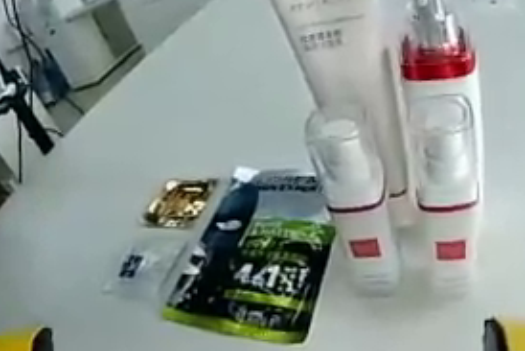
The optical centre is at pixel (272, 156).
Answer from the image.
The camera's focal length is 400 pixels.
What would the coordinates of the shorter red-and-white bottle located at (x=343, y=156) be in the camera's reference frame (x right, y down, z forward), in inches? [1.3, 0.1, 6.7]
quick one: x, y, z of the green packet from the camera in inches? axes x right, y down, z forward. [-0.4, 3.6, 10.6]
